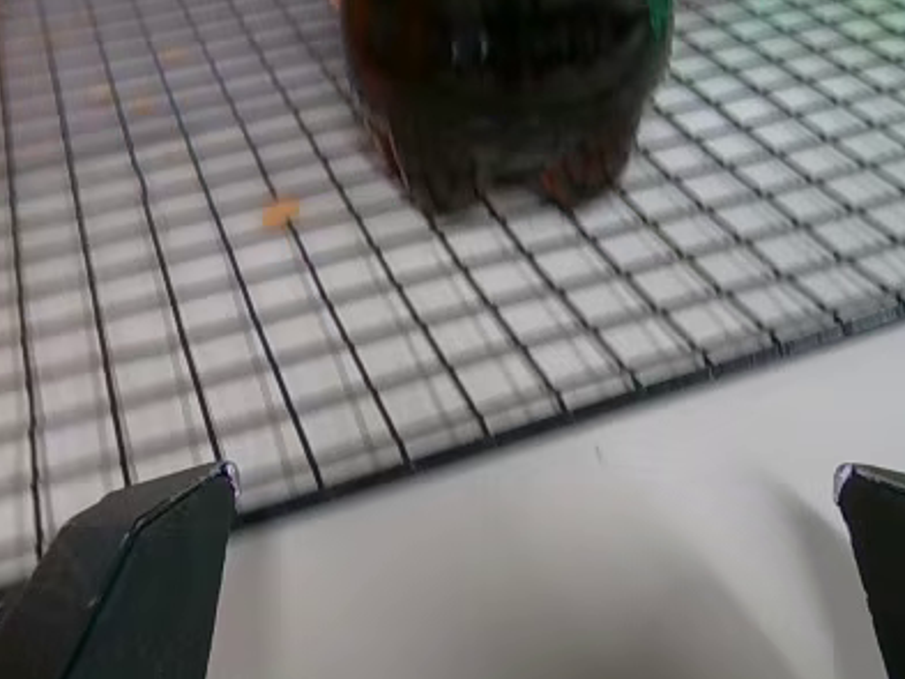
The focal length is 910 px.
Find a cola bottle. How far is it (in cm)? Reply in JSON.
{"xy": [507, 19], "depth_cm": 15.2}
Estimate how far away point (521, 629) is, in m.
0.116
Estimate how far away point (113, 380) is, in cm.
14.9
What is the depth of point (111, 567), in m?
0.074
